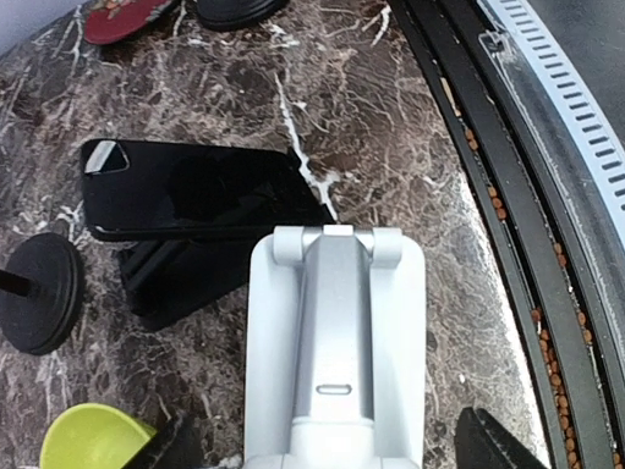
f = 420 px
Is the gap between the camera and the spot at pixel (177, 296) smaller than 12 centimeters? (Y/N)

N

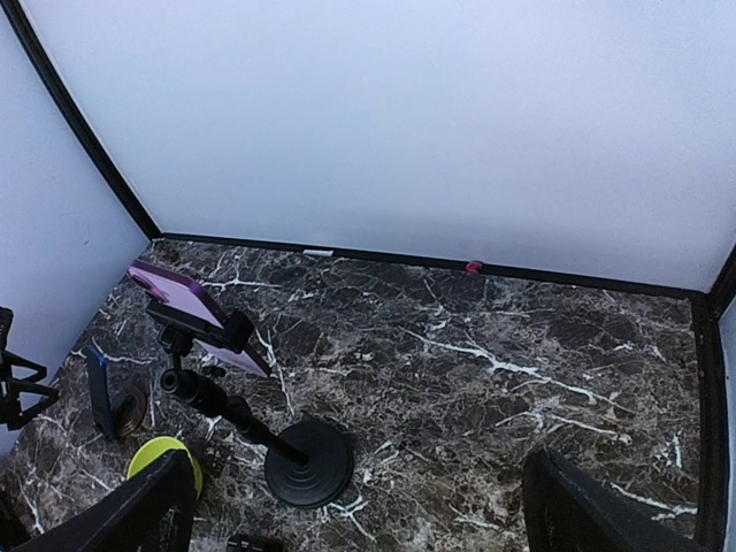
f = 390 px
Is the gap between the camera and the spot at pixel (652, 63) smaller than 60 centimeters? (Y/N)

Y

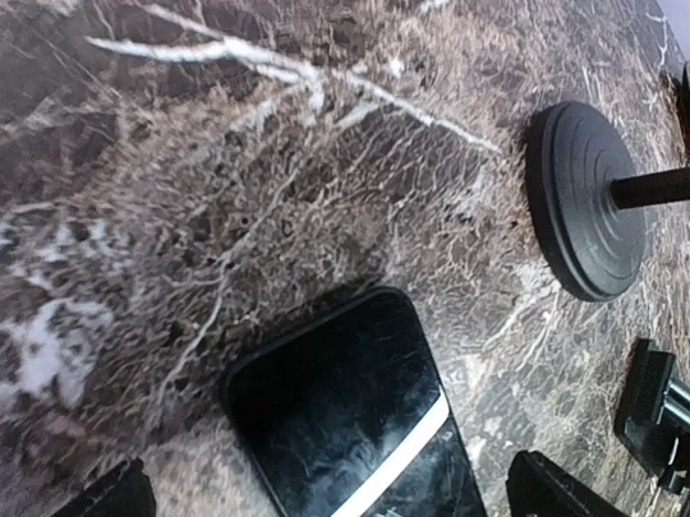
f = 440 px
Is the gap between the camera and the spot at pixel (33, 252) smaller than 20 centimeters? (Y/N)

Y

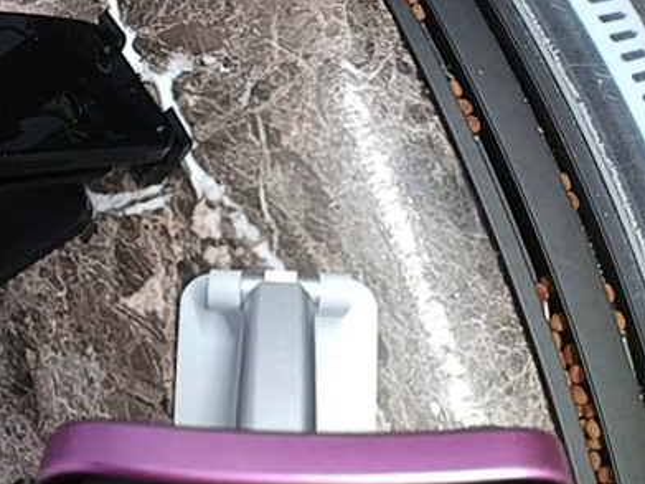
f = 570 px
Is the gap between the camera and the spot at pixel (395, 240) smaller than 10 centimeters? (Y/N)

N

